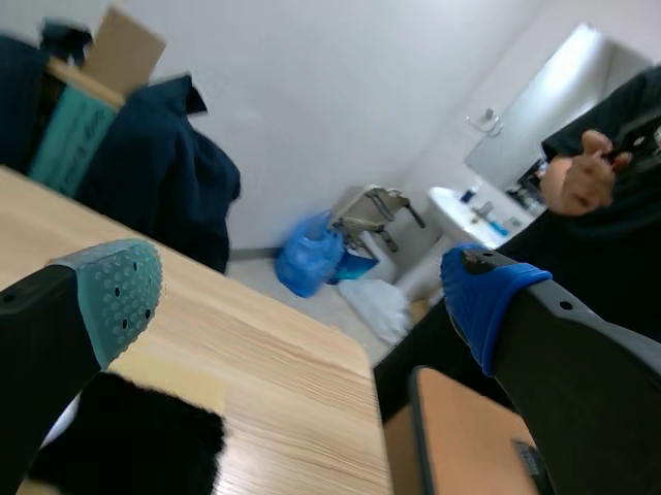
Which object, the spot at pixel (349, 47) or the spot at pixel (212, 103), has more distance to the camera?
The spot at pixel (349, 47) is further.
How far back from the lens is the spot at pixel (205, 88)?
About 1183 mm from the camera.
For the log: distance between the spot at pixel (205, 88) and the spot at pixel (271, 118)?
That's roughly 304 mm.
Find the distance between the spot at pixel (208, 275) and the spot at pixel (463, 457).
Straight line: 441 mm.
Farther one, the spot at pixel (523, 369) or the spot at pixel (208, 275)?
That's the spot at pixel (208, 275).
What is the depth value of the spot at pixel (271, 118)?
I'd estimate 1446 mm.
Length of the straight line joining the spot at pixel (212, 103) and the spot at pixel (349, 47)?
My estimate is 547 mm.
